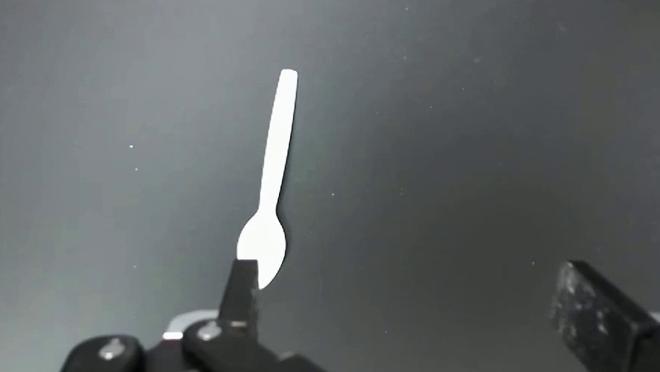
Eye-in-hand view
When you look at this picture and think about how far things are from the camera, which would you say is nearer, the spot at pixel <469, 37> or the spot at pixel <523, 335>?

the spot at pixel <469, 37>

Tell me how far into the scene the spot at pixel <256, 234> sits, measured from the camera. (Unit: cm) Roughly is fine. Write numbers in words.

thirty-seven centimetres

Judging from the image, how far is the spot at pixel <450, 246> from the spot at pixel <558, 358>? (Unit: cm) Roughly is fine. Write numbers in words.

twelve centimetres

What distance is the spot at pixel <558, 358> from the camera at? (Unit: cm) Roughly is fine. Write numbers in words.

forty centimetres

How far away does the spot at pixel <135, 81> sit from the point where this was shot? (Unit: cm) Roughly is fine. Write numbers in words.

thirty-five centimetres

